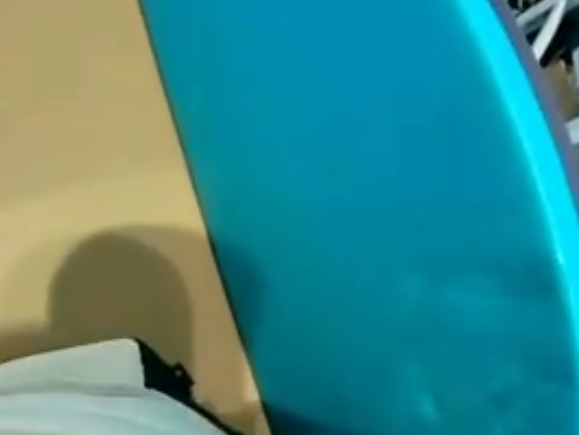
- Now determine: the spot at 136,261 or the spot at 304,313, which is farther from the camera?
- the spot at 136,261
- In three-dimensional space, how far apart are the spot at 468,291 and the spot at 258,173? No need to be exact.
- around 7 cm
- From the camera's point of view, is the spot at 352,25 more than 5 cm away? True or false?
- true
